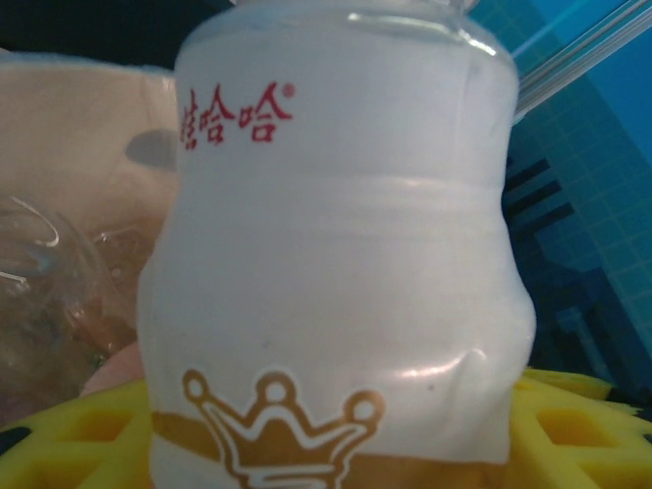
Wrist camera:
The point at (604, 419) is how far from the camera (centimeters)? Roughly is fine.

6 cm.

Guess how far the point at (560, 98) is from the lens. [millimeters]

638 mm.

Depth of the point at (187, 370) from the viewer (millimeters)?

53 mm.

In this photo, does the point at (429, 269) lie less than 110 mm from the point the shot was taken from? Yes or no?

Yes.

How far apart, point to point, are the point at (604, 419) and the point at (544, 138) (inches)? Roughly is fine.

27 in.

